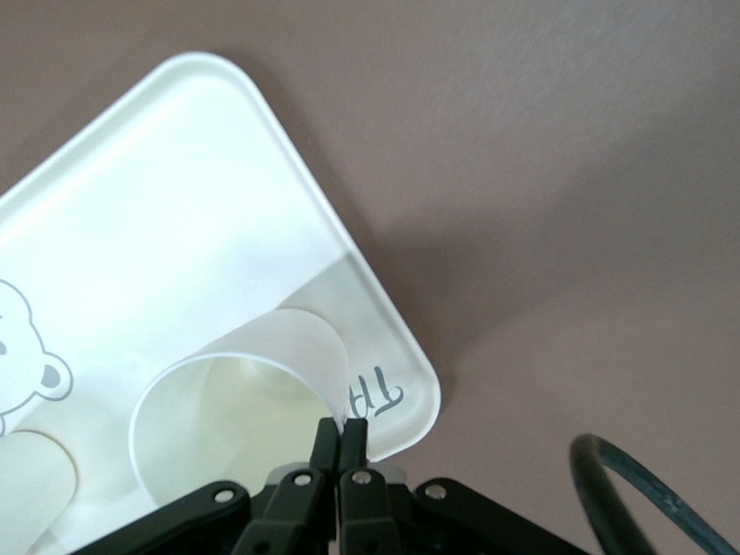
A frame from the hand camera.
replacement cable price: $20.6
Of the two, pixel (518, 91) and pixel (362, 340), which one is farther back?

Pixel (362, 340)

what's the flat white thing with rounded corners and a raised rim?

a white tray

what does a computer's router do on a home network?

it passes data between the devices at home and the internet.

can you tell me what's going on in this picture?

a black robot gripper is right by a white cup over a white tray with a cartoon bear on it, set on a brownish surface.

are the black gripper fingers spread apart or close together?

they're close together.

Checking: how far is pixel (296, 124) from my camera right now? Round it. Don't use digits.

Twenty-two centimetres

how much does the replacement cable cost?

the replacement cable costs $20.6.

